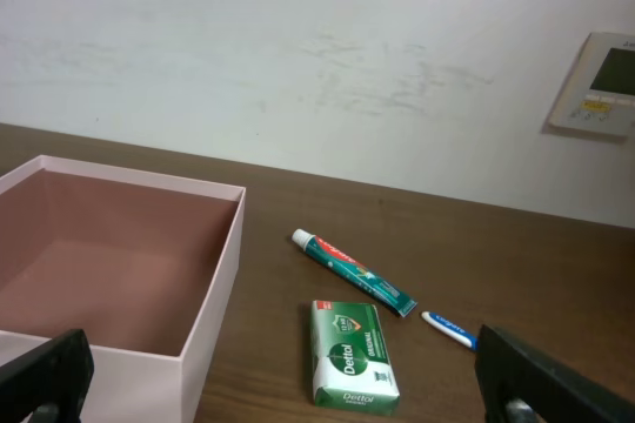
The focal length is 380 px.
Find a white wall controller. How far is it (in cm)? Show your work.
Location: (605, 101)
Edges: (600, 133), (613, 34)
Size in pixels = sqrt((613 - 600)^2 + (133 - 34)^2) = 100 px
True size ≈ 13.0 cm
Depth = focal length * true size / size in pixels = 380 * 13.0 / 100 = 49.4 cm
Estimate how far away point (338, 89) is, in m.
0.562
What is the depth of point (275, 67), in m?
0.557
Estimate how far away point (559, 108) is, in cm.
53.0
